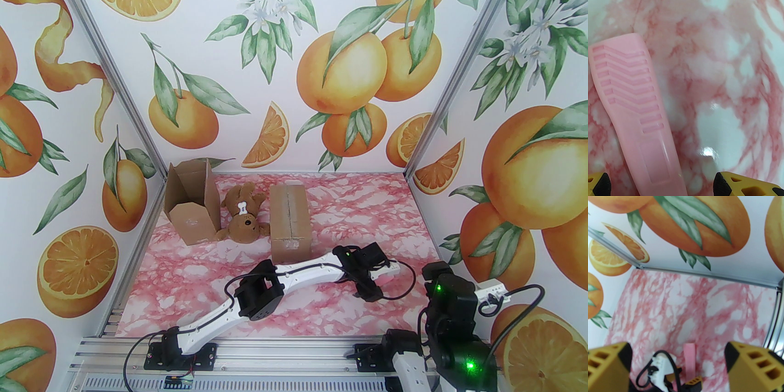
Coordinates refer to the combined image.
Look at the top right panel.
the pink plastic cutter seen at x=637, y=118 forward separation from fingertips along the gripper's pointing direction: 16 millimetres
